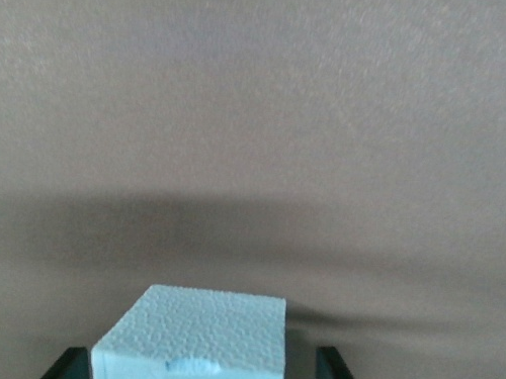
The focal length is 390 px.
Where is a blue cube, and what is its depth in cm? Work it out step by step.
Position in the image: (189, 368)
Endpoints: (92, 374), (283, 374)
Span in the image = 283 - 92 = 191 px
Actual span ≈ 5.7 cm
Distance = focal length * actual span / span in the image = 390 * 5.7 / 191 = 11.6 cm
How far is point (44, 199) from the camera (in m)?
0.171
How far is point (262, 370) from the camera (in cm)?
11.2
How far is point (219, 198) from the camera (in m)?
0.161
